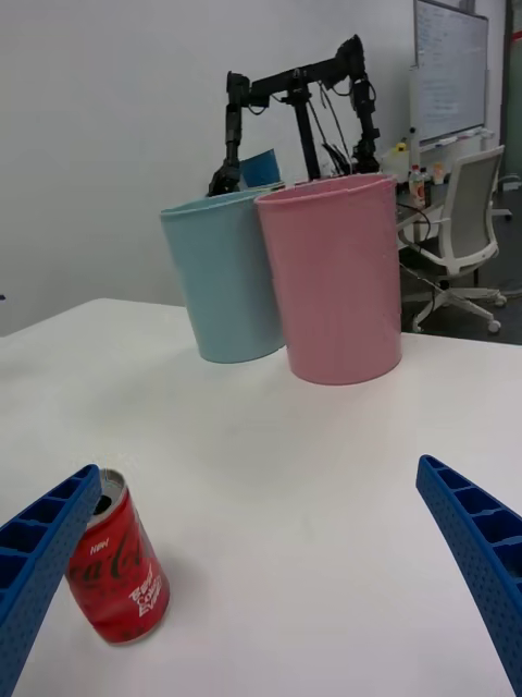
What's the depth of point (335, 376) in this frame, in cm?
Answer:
about 51.4 cm
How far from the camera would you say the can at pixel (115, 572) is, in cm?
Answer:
about 24.9 cm
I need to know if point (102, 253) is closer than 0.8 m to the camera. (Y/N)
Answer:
N
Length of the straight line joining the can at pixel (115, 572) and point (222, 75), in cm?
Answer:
about 230.1 cm
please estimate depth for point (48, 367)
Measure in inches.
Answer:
about 29.5 in
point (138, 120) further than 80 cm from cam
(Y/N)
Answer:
Y
